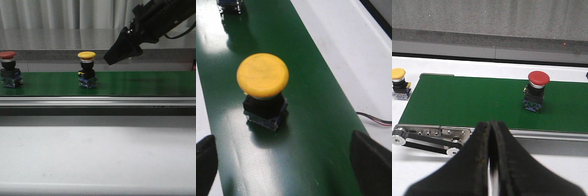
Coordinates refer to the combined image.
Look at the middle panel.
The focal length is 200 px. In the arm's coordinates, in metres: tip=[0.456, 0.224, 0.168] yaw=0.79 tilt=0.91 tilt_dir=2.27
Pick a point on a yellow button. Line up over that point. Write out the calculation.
Yellow button: pixel (263, 87)
Spot straight below the gripper: (278, 172)
Gap right in the image ≈ -0.015 m
Gap up in the image ≈ 0.040 m
Image right, in the arm's axes = (cos(yaw), sin(yaw)) = (cos(0.79), sin(0.79)) = (0.704, 0.710)
Image up, in the arm's axes = (-sin(yaw), cos(yaw)) = (-0.710, 0.704)
Move = gap right × image right + gap up × image up = -0.015 × (0.704, 0.710) + 0.040 × (-0.710, 0.704) = (-0.039, 0.018) m
Goal = tip + move = (0.456, 0.224) + (-0.039, 0.018) = (0.417, 0.242) m
Length of the move = √((-0.039)² + 0.018²) = 0.043 m
Lined up before the move (within 0.02 m)? 0.043 ≥ 0.02, so no
